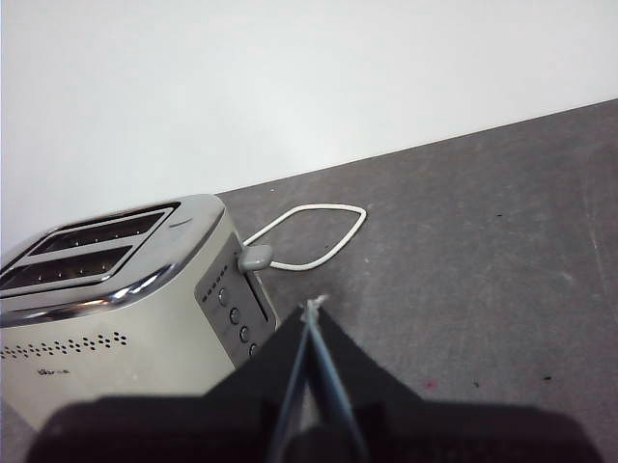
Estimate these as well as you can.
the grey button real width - 2.9cm.
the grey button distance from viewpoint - 36.8cm.
